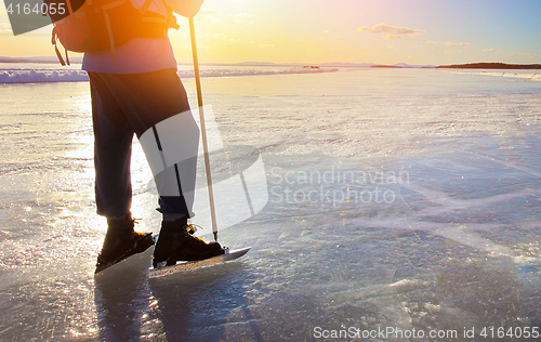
The maximum extent of the black skate boot seen at (182, 245) is roughly 1 ft.
Measured in 3D, the distance from the backpack strap seen at (57, 51) to the ski pole seen at (203, 130) is 2 ft.
Relative to the camera, the ice skate blade seen at (197, 263) sits at a depth of 6 ft.
